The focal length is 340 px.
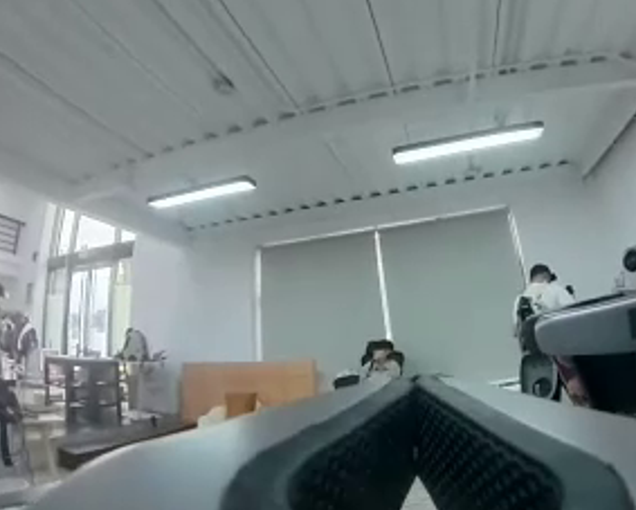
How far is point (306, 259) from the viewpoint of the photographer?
4.608m

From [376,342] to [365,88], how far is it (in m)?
2.532

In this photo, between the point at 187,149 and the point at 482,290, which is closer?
the point at 187,149

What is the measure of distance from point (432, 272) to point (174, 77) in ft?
10.887

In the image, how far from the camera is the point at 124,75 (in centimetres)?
198.7

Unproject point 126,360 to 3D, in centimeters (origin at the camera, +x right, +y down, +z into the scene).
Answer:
(-261.1, 145.3, 454.4)

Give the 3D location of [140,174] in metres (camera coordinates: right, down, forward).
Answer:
(-1.683, -0.704, 3.090)

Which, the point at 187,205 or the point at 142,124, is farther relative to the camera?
the point at 187,205

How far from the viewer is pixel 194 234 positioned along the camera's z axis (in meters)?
5.212

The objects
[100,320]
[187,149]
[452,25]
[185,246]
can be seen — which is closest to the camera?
[452,25]

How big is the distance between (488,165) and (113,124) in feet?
11.954

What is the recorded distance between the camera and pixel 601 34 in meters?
1.394

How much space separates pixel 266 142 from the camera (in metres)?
2.573

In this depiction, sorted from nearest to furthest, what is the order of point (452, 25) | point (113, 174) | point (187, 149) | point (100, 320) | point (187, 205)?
1. point (452, 25)
2. point (187, 149)
3. point (113, 174)
4. point (187, 205)
5. point (100, 320)

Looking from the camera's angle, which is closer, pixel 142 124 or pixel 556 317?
pixel 556 317

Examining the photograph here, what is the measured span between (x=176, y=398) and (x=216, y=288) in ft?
5.487

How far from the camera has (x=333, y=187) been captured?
3893mm

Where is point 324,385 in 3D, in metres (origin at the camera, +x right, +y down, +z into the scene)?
(0.045, 1.640, 4.274)

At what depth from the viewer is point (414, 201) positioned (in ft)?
13.208

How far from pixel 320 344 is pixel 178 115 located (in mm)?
3087

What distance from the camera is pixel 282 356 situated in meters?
4.529

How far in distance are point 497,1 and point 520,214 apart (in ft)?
9.113

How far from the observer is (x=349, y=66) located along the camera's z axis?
6.382 feet
